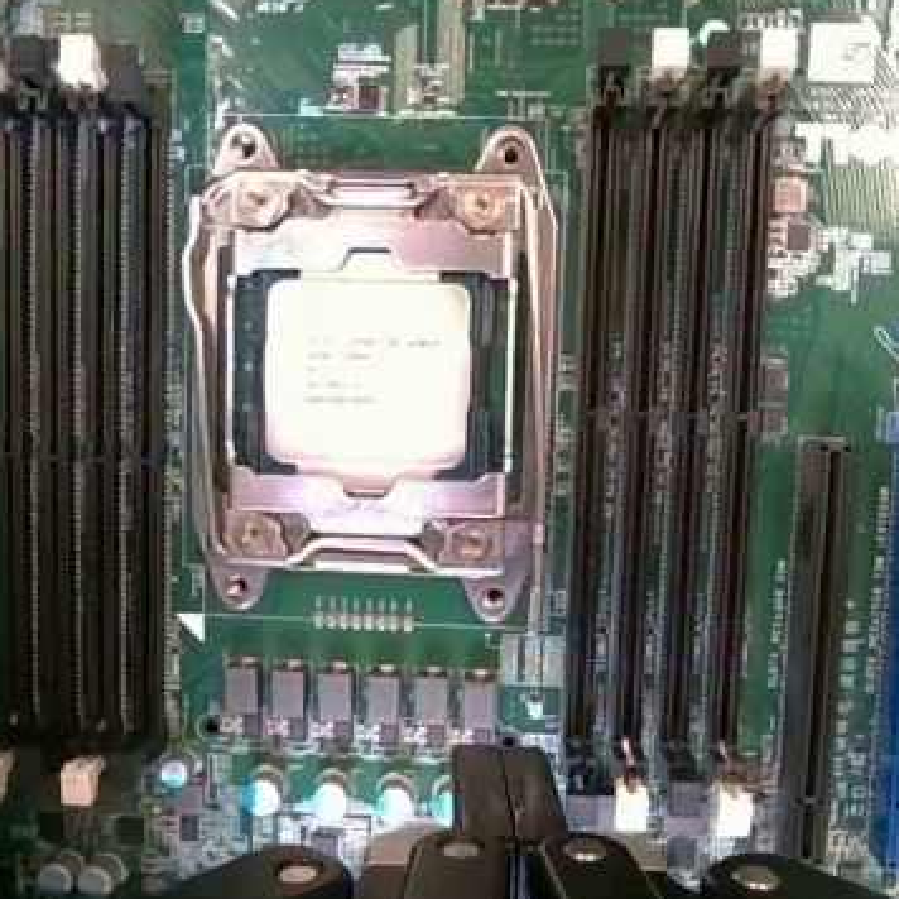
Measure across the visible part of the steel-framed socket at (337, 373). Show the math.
Actual span ≈ 7.6 cm
Edge pixels: (193, 371), (557, 378)
Apparent span = √((557 − 193)² + (378 − 371)²) = 364 px
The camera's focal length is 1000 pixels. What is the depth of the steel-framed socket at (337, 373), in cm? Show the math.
Depth = focal length × actual span / apparent span = 1000 × 7.6 / 364 = 20.9 cm
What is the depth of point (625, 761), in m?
0.205
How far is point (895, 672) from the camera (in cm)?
20.7
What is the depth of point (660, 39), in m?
0.185
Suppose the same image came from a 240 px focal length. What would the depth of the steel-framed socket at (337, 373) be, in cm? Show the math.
Depth = focal length × actual span / apparent span = 240 × 7.6 / 364 = 5.0 cm
